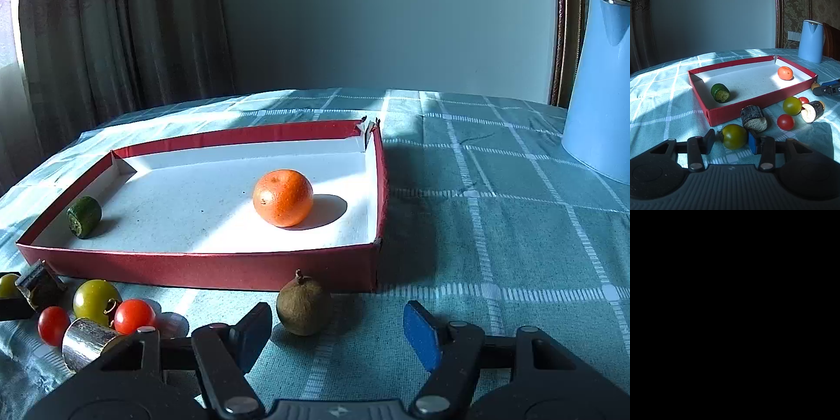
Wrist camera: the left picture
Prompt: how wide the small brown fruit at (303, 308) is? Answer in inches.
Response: 1.1 inches, roughly.

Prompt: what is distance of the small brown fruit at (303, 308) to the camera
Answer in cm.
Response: The depth is 15.3 centimetres.

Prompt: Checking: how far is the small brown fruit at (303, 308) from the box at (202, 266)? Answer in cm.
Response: It comes to 6.8 centimetres.

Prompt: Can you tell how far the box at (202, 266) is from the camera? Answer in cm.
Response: I'd estimate 17.7 centimetres.

